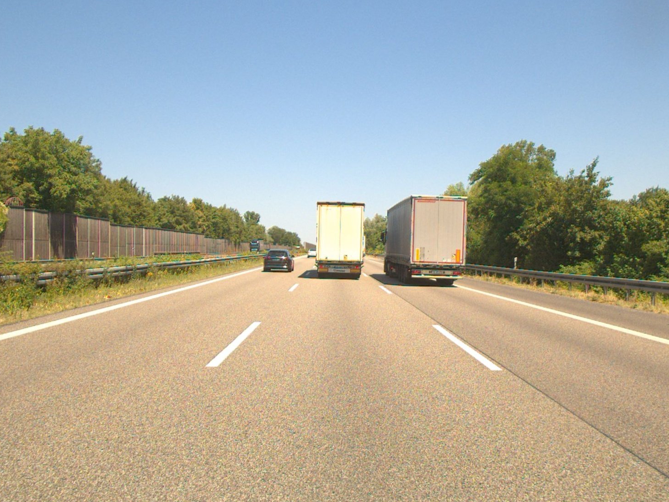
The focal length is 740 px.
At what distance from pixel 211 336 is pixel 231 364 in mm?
3257

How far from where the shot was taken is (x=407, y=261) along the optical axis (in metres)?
35.2

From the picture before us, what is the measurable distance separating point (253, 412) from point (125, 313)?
37.1ft

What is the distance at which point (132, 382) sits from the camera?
8491 mm

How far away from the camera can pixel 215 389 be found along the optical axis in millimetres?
8093

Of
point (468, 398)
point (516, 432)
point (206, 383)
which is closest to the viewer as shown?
point (516, 432)

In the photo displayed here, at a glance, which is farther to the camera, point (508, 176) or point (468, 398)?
point (508, 176)

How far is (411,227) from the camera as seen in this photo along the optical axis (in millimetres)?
34243

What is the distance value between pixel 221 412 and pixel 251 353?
155 inches

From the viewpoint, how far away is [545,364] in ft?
32.8

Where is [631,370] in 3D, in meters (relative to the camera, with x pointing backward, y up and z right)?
(-9.61, -1.49, 3.90)

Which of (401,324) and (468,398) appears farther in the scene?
(401,324)

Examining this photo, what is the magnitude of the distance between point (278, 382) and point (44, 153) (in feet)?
235

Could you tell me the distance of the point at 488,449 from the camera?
18.7 ft

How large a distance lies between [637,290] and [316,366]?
18.0m

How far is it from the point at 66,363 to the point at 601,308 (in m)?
15.4

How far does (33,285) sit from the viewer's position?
1771cm

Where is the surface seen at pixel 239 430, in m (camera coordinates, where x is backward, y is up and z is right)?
(-6.27, -1.45, -0.80)

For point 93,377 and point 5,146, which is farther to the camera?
point 5,146

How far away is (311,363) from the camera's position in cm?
1006

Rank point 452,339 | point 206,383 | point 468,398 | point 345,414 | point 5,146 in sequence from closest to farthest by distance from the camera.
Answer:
point 345,414 → point 468,398 → point 206,383 → point 452,339 → point 5,146

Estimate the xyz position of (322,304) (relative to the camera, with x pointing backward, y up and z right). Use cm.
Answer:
(-2111, -144, -34)

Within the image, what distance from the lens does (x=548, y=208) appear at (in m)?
39.5
